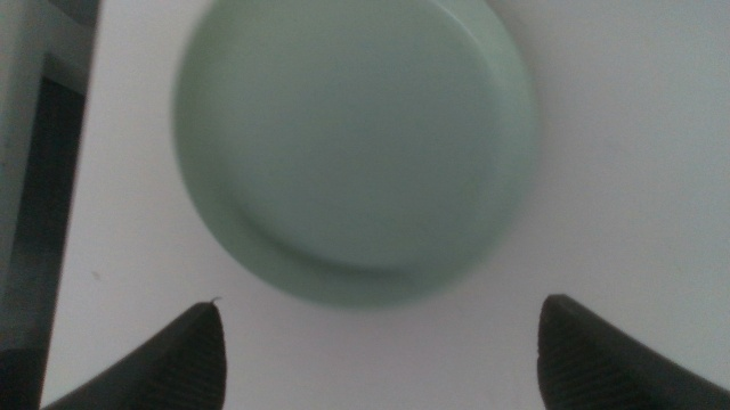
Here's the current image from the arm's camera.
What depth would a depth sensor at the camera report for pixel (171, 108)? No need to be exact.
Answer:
Around 26 cm.
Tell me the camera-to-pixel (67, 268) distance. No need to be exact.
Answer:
It's roughly 27 cm from the lens.
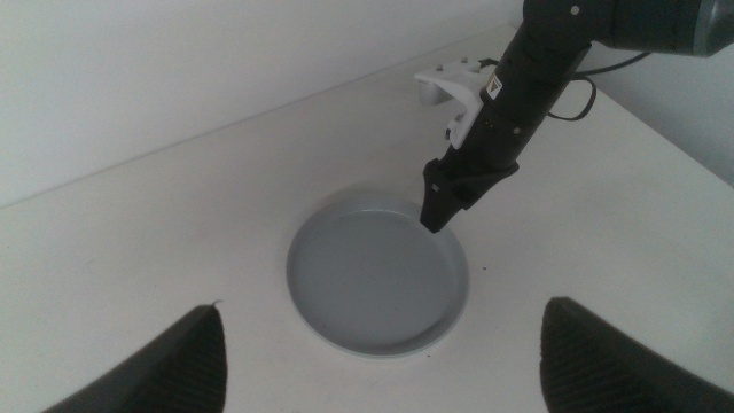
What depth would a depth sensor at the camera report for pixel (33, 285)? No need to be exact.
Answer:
Around 52 cm.
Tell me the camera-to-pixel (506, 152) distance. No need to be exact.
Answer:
It's roughly 43 cm from the lens.
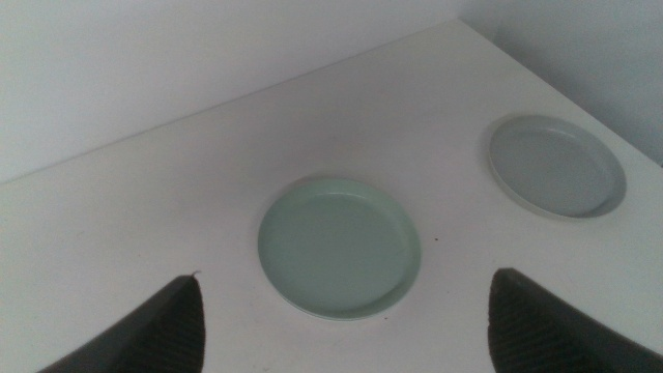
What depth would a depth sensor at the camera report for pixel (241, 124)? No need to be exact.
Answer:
Around 67 cm.
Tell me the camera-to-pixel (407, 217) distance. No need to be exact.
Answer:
It's roughly 55 cm from the lens.
